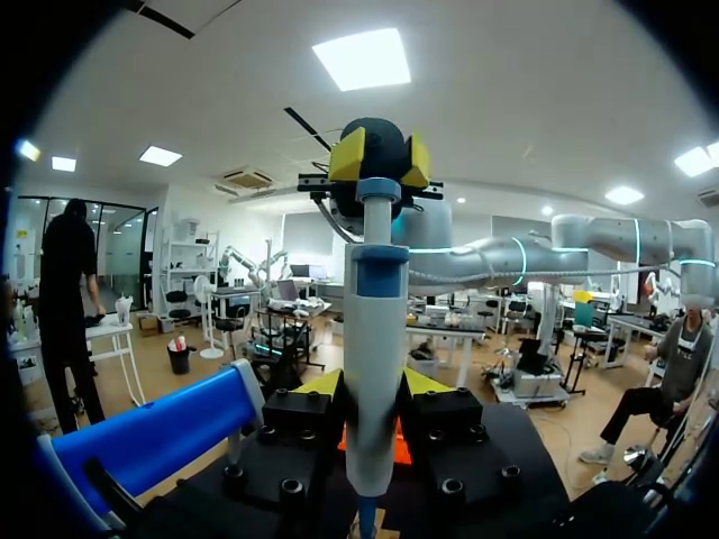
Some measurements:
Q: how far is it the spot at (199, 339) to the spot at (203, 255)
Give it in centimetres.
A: 201
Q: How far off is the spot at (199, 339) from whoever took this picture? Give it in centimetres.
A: 278
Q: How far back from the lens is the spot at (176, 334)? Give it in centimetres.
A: 278
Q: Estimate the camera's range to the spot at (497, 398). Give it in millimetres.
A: 1762
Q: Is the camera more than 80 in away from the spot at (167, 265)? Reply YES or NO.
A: YES
